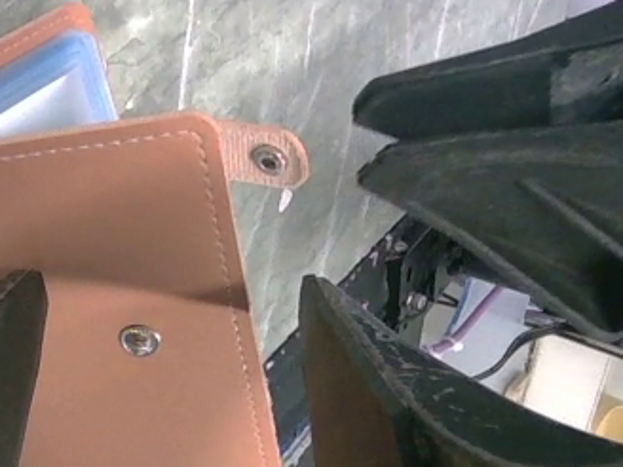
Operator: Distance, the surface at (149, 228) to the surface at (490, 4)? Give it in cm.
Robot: approx. 38.3 centimetres
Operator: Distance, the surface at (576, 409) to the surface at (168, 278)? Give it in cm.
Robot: approx. 86.4 centimetres
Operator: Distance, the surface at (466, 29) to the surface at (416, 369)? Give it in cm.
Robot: approx. 37.9 centimetres
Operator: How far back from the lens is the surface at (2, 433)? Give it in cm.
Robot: approx. 11.5 centimetres
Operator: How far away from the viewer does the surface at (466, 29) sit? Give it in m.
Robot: approx. 0.444 metres
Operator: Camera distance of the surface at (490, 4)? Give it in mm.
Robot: approx. 469 millimetres
